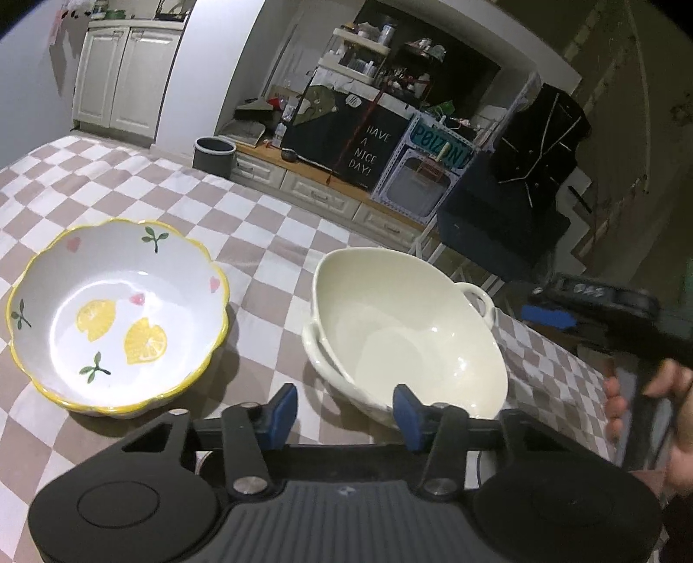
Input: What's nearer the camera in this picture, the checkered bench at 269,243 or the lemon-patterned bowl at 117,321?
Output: lemon-patterned bowl
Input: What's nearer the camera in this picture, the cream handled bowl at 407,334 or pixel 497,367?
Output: pixel 497,367
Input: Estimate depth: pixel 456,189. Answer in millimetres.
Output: 1638
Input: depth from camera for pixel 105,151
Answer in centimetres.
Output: 29.9
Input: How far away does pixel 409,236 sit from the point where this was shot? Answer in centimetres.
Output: 194.4
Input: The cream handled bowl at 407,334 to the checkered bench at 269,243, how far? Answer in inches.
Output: 6.5
